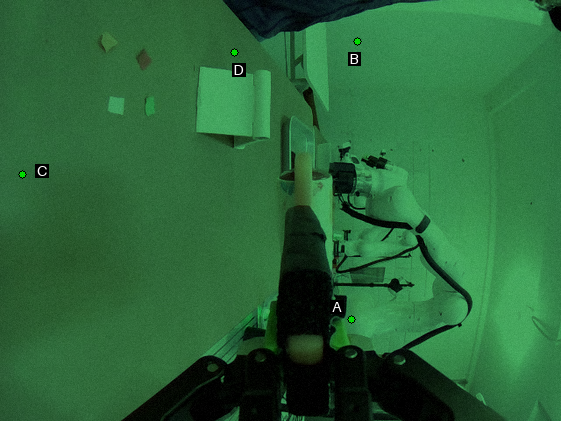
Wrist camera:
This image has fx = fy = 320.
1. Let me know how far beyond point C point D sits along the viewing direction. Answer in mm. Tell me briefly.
Around 358 millimetres deeper.
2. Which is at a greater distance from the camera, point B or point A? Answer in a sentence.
I'd go with point B.
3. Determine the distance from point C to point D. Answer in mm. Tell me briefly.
Somewhere around 465 millimetres.
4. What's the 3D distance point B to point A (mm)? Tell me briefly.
~2850 millimetres
